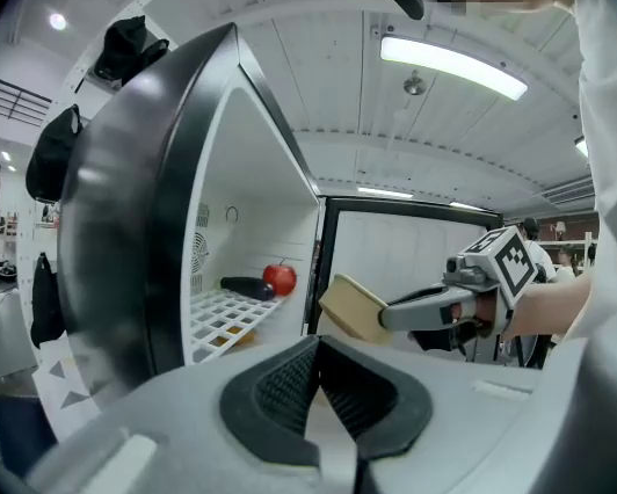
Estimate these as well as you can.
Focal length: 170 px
Query: From where the camera stands, is the container at x=353, y=306 or pixel x=307, y=137 closer? Answer in JSON.
Result: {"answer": "container at x=353, y=306"}
Query: As seen in the photo, which lies farther from the camera: pixel x=237, y=123 or pixel x=296, y=229? Answer in JSON.
Result: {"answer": "pixel x=296, y=229"}
